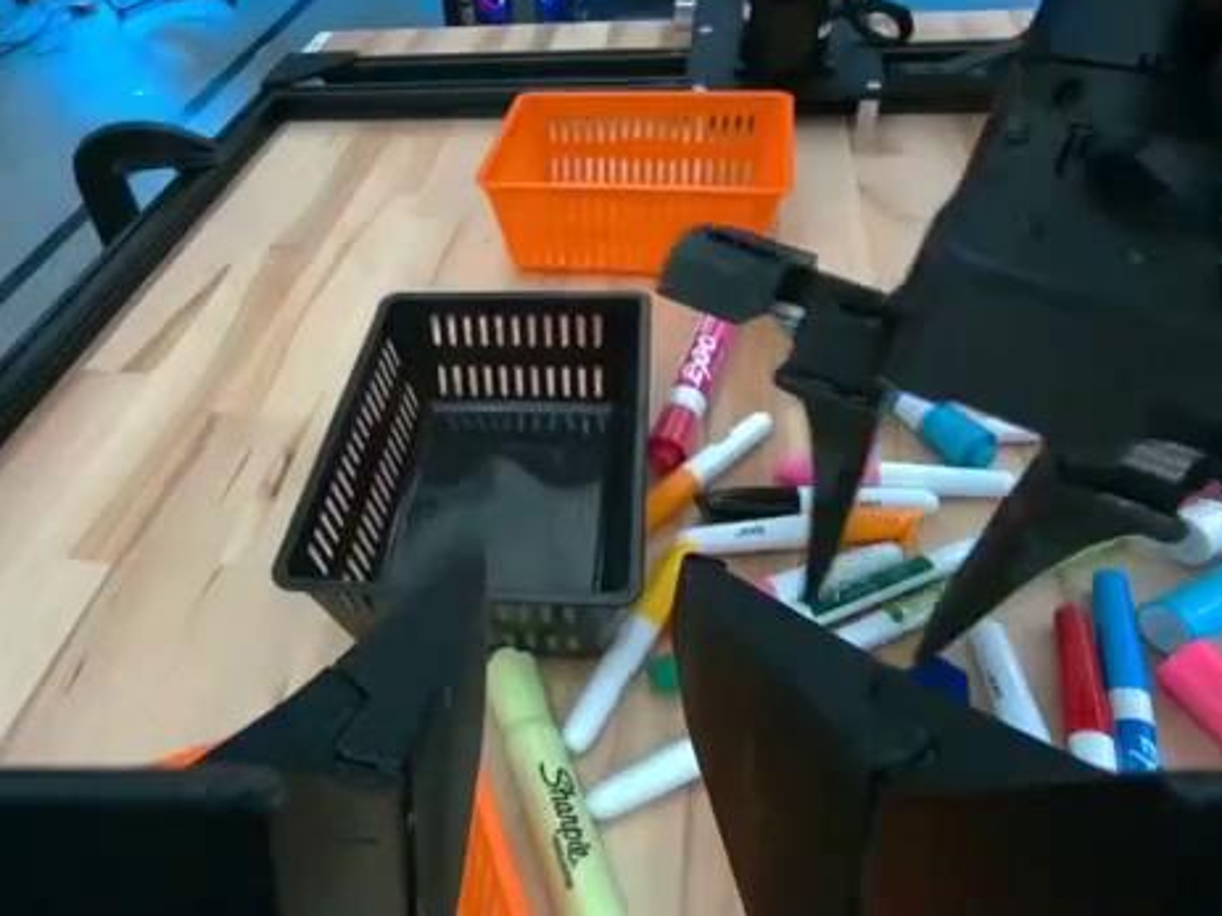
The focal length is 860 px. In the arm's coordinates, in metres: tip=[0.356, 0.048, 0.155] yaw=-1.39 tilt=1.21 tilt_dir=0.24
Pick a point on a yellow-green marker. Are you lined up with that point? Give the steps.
Yellow-green marker: pixel (545, 787)
Where the gripper would land if lowered straight down: below the image
Gap right in the image ~ -0.022 m
Gap up in the image ~ 0.053 m
Image right, in the arm's axes = (cos(yaw), sin(yaw)) = (cos(-1.39), sin(-1.39)) = (0.180, -0.984)
Image up, in the arm's axes = (-sin(yaw), cos(yaw)) = (0.984, 0.180)
Move = gap right * image right + gap up * image up = -0.022 * (0.180, -0.984) + 0.053 * (0.984, 0.180) = (0.048, 0.031) m
Target = tip + move = (0.356, 0.048) + (0.048, 0.031) = (0.404, 0.079) m
Distance to move = sqrt(0.048**2 + 0.031**2) = 0.057 m
Lined up (within 0.02 m)? 0.057 >= 0.02, so no
